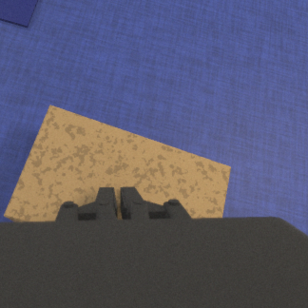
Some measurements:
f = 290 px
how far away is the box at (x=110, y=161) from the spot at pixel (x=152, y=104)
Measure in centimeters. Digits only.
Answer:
7.7
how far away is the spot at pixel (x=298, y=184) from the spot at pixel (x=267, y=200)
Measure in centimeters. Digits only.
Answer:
2.9
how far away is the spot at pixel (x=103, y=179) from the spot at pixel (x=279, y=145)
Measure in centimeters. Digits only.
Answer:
15.2
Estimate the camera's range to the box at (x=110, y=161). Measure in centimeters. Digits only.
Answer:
16.5
